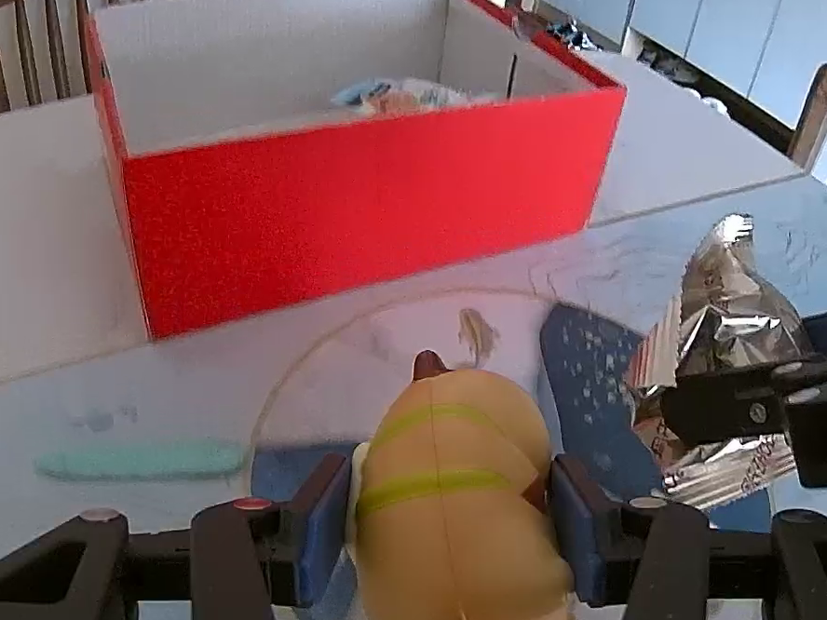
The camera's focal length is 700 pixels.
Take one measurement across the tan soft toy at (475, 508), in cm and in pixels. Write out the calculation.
True size ≈ 3.7 cm
Endpoints: (355, 528), (543, 497)
Apparent size = √((543 - 355)² + (528 - 497)²) = 191 px
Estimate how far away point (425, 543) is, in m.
0.120
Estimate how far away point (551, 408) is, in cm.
33.7
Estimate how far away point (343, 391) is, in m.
0.327
